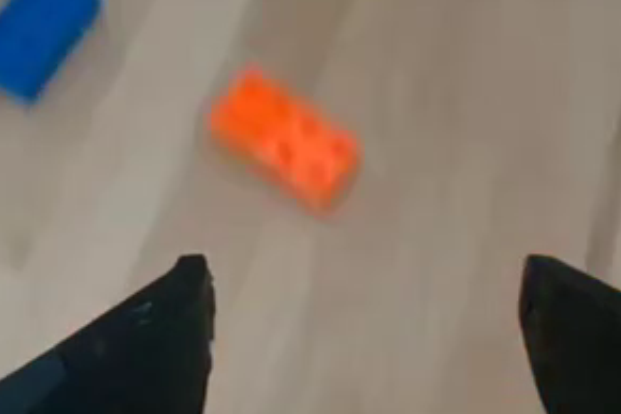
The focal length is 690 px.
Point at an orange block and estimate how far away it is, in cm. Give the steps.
Pixel: (280, 141)
Edges: (221, 94), (349, 183)
Size in the image = sqrt((349 - 221)^2 + (183 - 94)^2) = 156 px
Real size: about 6.9 cm
Depth = focal length * real size / size in the image = 690 * 6.9 / 156 = 30.5 cm
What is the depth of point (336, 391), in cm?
28.6
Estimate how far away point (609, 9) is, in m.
0.345
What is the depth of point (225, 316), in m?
0.297
